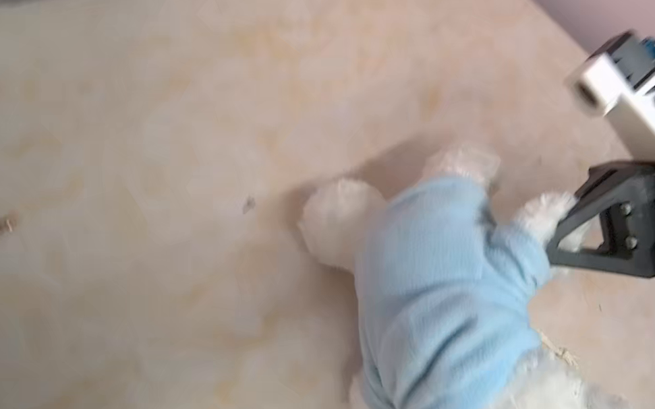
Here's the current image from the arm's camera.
Given the point at x=423, y=132 and the light blue shirt @ x=449, y=304, return the one closer to the camera.

the light blue shirt @ x=449, y=304

How far is the point at x=259, y=114 from where the picture was taken?

19.5 inches

From the camera's point of view, is the point at x=452, y=79 or the point at x=229, y=361 farther away?

the point at x=452, y=79

How far is the point at x=256, y=251 from me, looking through this camera?

16.5 inches

i need the depth for the point at x=23, y=92

18.7 inches

Find the distance between the light blue shirt @ x=449, y=304 and the point at x=241, y=25.

16.6 inches

i need the depth for the point at x=241, y=25

21.9 inches

